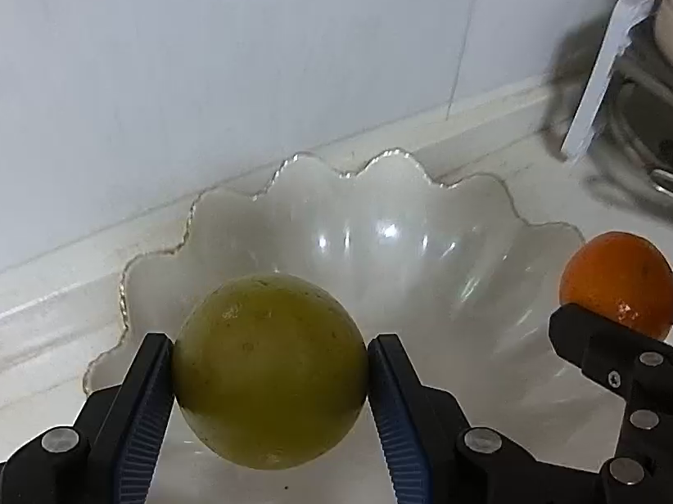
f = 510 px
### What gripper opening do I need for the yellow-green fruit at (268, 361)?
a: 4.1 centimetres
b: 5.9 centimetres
a

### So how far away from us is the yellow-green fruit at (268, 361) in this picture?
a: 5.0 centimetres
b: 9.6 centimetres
b

